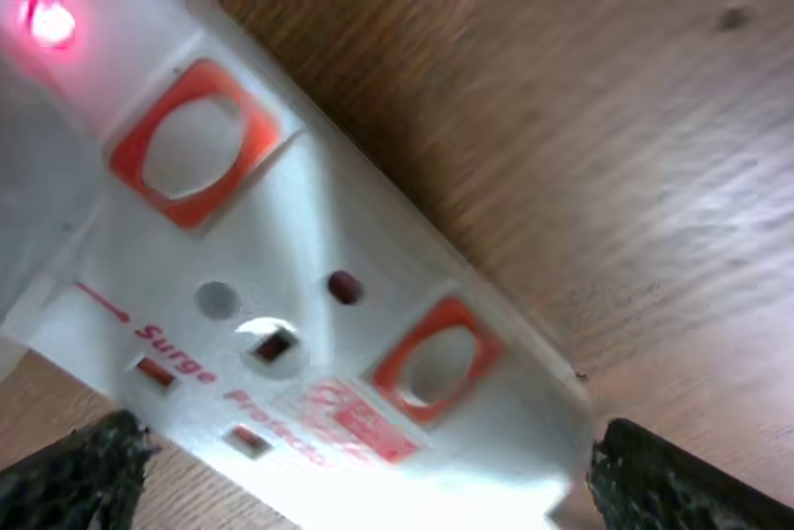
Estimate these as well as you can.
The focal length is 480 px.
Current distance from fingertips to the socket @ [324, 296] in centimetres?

3.4 centimeters

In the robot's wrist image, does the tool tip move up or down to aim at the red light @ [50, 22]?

Up

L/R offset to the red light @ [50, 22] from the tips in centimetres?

4.3 centimeters left

